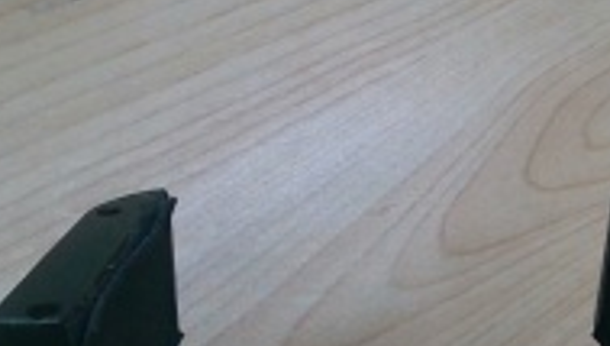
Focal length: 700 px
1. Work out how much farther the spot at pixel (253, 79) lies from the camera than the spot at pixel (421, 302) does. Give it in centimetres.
2.6 centimetres
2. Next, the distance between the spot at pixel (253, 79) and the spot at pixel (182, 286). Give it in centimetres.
5.7 centimetres
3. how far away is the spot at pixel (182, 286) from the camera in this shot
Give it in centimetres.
14.8 centimetres
